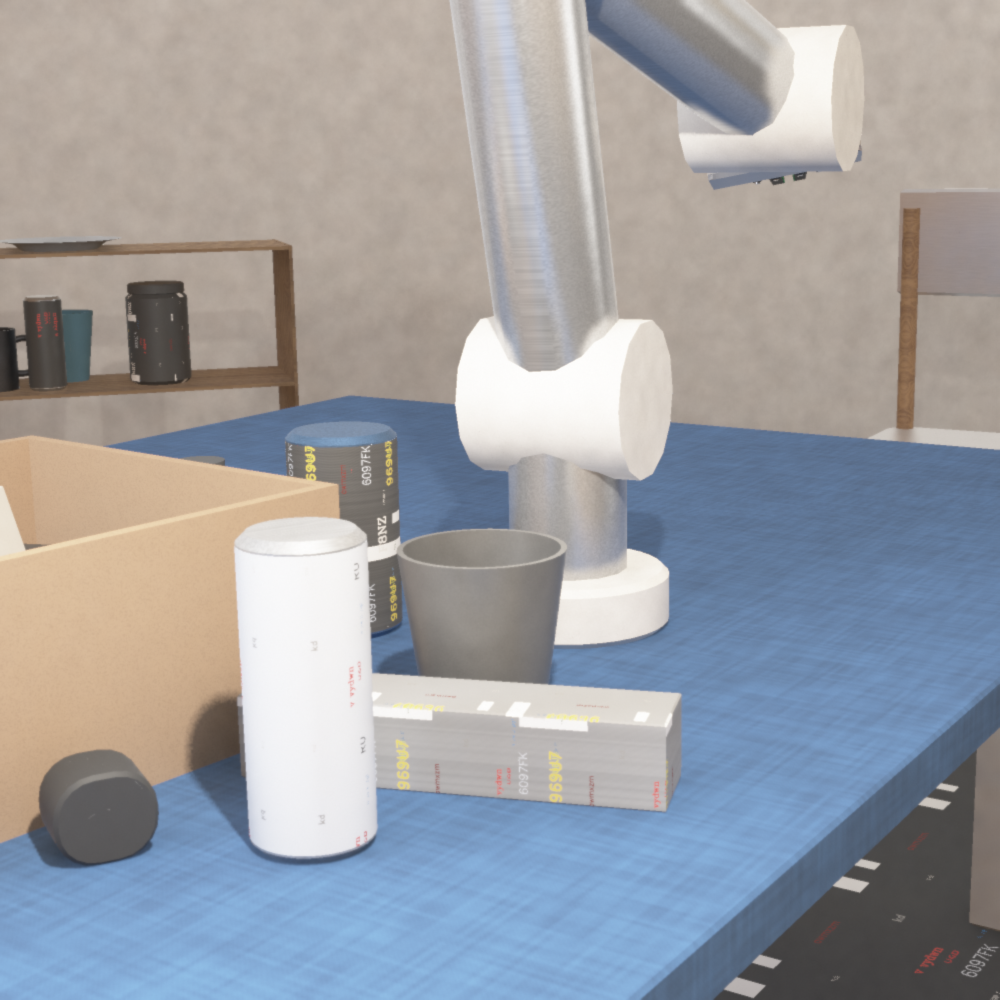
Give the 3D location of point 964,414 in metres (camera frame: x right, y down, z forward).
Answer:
(1.208, -0.222, 4.290)

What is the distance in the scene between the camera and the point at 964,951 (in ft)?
6.302

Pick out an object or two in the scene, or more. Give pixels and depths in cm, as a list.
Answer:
- can (307, 687): 65.0 cm
- charger (98, 807): 66.5 cm

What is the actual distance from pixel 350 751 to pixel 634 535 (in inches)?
23.29

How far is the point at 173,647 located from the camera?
0.755 metres

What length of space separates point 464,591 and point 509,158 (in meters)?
0.250

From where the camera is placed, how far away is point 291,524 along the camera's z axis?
0.672 m

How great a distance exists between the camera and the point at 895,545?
1182 millimetres

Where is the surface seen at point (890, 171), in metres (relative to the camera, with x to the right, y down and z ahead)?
(0.972, -0.817, 4.104)

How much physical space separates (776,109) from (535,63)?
0.238m

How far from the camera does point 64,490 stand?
963 millimetres

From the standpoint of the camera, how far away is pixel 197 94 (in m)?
3.651

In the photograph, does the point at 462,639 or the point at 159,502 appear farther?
the point at 159,502

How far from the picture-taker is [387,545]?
97.1 cm

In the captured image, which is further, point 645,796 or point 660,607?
point 660,607

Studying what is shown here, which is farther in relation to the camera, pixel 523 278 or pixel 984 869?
pixel 984 869

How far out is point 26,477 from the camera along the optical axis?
97.9 cm

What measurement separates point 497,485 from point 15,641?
76.2cm
